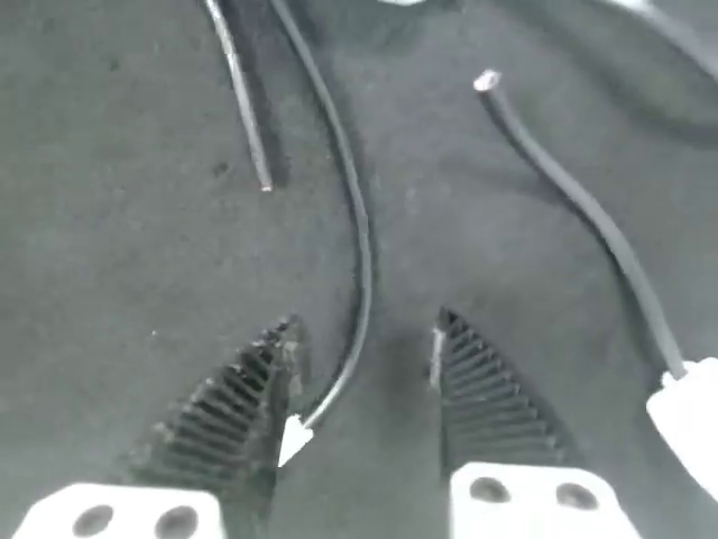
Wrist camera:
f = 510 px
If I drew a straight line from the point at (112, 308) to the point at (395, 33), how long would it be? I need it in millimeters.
About 104 millimeters.

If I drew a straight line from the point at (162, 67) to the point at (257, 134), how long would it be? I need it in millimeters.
About 27 millimeters.

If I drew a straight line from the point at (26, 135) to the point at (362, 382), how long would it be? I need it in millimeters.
About 112 millimeters.

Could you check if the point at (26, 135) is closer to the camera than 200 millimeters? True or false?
True.

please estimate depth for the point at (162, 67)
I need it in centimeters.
About 12 centimeters.

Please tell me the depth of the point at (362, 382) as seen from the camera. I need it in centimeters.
About 16 centimeters.

